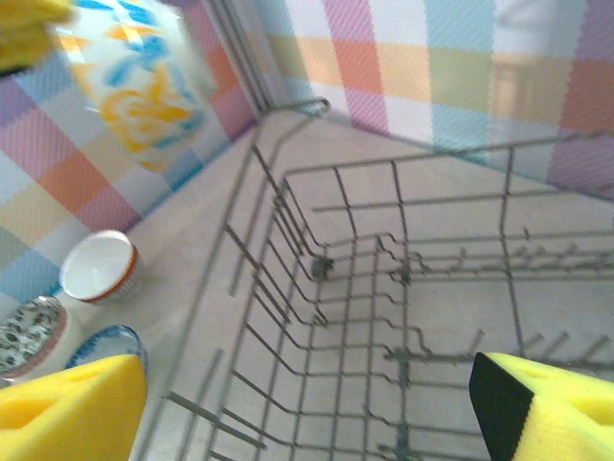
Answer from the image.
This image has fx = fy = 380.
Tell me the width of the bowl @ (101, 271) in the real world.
~0.123 metres

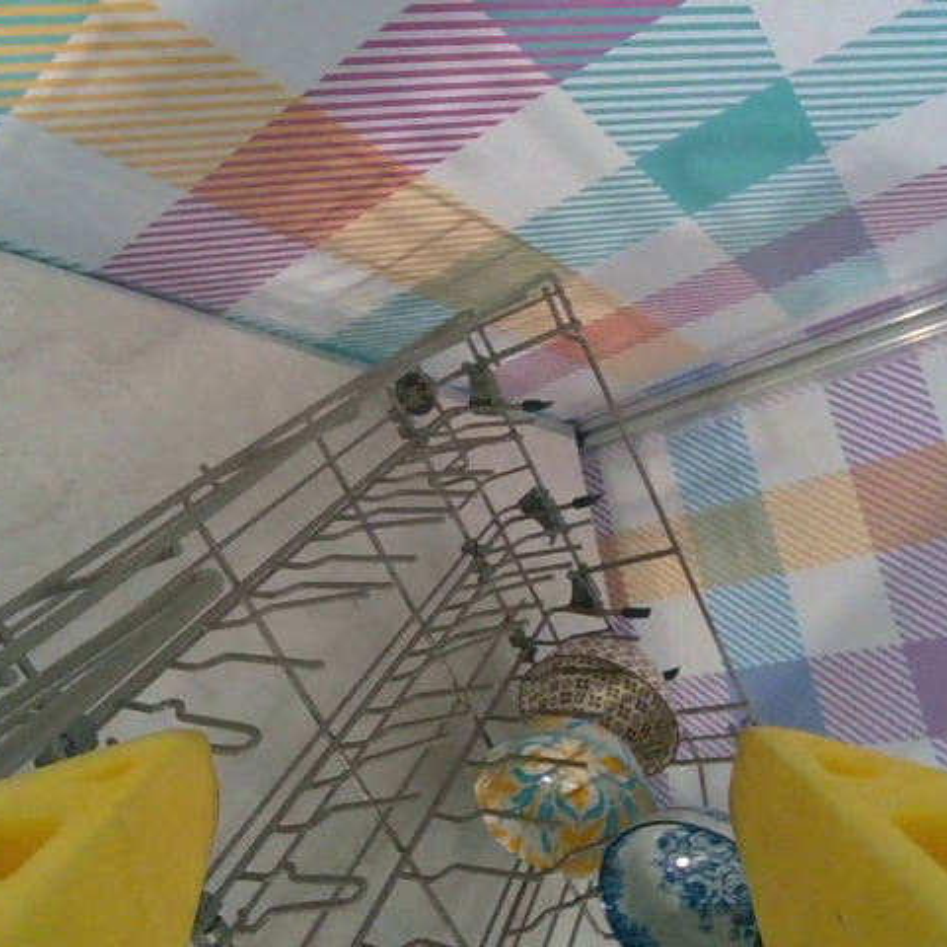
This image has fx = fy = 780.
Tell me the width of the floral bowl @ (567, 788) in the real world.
~0.097 metres

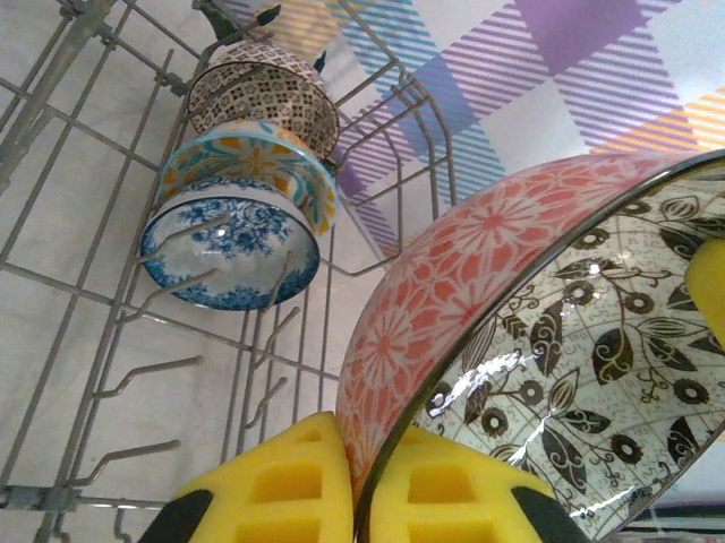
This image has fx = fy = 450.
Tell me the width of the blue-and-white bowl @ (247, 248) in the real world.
~0.114 metres

